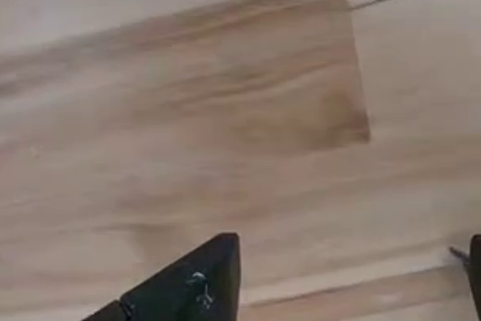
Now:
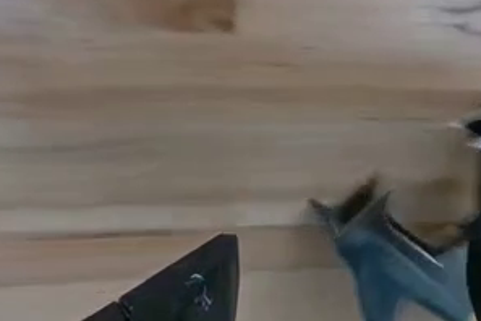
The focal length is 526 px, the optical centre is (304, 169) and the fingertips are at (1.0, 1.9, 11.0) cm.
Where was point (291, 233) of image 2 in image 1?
[439, 273]
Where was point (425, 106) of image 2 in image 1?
out of view
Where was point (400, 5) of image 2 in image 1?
out of view
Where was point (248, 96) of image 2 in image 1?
[389, 182]
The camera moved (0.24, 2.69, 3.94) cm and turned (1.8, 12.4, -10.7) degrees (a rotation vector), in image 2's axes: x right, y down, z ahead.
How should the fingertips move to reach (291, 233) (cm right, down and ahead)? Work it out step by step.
Same point in image 1: (439, 273)
Lens distortion: small
Corrected for the turn = (439, 273) rotated by (-1.8, -12.4, 10.7) degrees = (301, 300)
Shift in y = 300 − 233 = 67 px
Pixels from centre = 300 − 169 = 131 px
Depth = (focal length × move down − pixels from centre × move ahead) ÷ shift = (526 × 2.69 − 131 × 3.94) ÷ 67 = (1414.94 − 516.14) ÷ 67 = 898.8 ÷ 67 = 13.4 cm
Right of the camera = (x − centre x) × depth ÷ focal length = (291 − 304) × 13.4 ÷ 526 = -0.3 cm
Down from the camera = (y − centre y) × depth ÷ focal length = (233 − 169) × 13.4 ÷ 526 = 1.6 cm
From the fingertips = (right, down, depth) − fingertips = (-0.3, 1.6, 13.4) − (1.0, 1.9, 11.0) = (-1.3, -0.3, 2.4) cm
Between the fingers? no
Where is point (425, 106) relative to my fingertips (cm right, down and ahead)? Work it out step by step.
Same point in image 1: out of view, so can't triangulate
Depth by eye ≈ 12.7 cm
Right of the camera = (x − centre x) × depth ÷ focal length = (425 − 304) × 12.7 ÷ 526 = 2.9 cm
Down from the camera = (y − centre y) × depth ÷ focal length = (106 − 169) × 12.7 ÷ 526 = -1.5 cm
From the fingertips = (right, down, depth) − fingertips = (2.9, -1.5, 12.7) − (1.0, 1.9, 11.0) = (1.9, -3.4, 1.7) cm
Between the fingers? no
